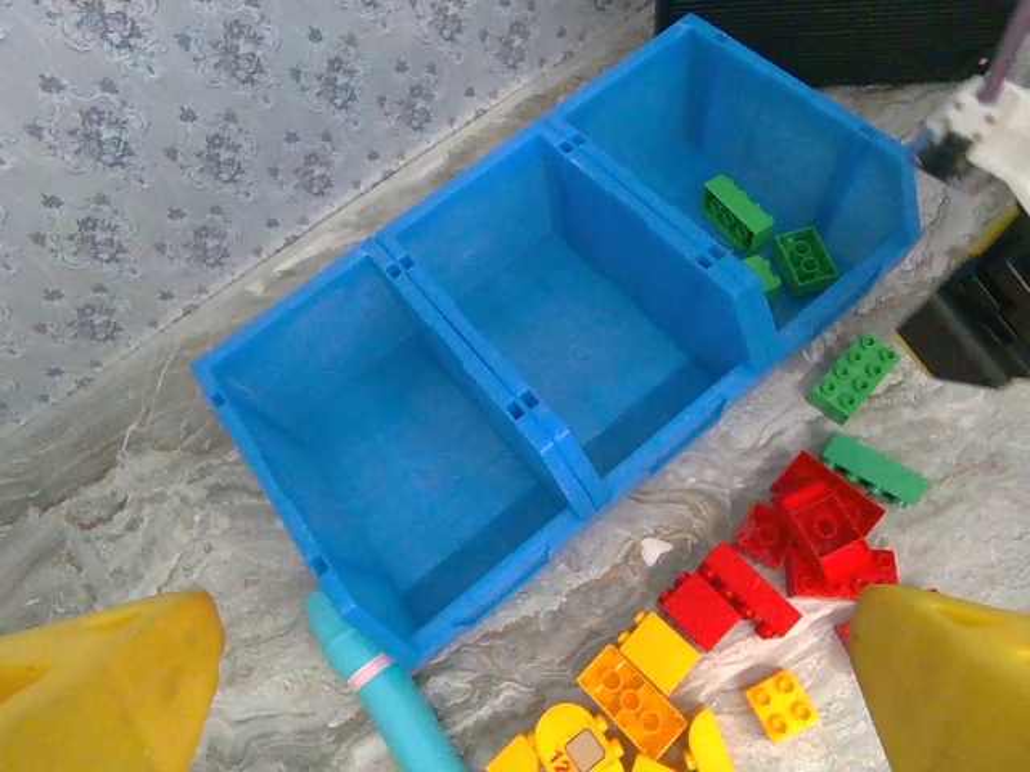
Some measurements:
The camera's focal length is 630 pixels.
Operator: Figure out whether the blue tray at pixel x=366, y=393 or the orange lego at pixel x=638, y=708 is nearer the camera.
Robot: orange lego
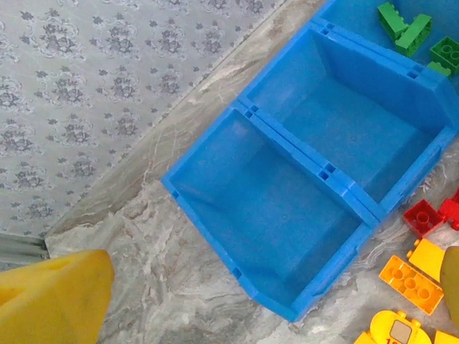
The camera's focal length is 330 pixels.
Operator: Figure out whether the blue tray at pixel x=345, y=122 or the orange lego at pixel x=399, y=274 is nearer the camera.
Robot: orange lego
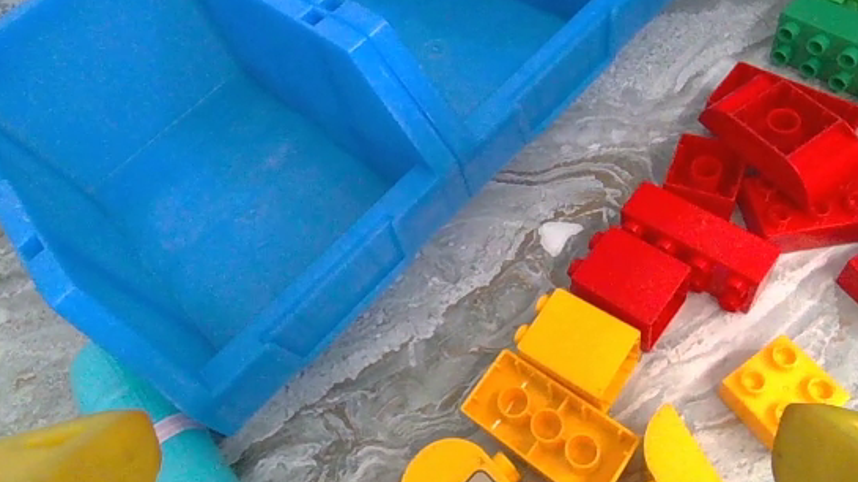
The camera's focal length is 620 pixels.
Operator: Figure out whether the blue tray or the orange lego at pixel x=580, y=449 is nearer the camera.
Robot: orange lego
